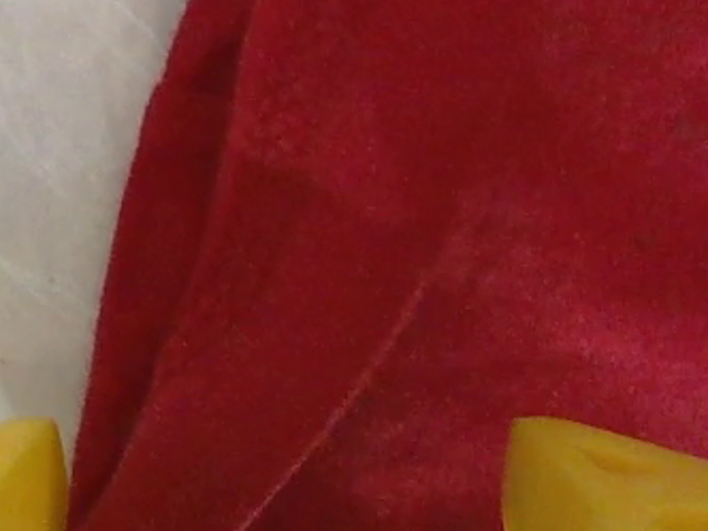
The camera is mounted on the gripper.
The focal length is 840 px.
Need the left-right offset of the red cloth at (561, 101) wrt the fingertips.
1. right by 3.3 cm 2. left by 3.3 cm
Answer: 1
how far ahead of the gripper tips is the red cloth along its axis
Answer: 2.5 cm.
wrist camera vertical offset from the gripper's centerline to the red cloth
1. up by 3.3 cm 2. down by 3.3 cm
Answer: 1
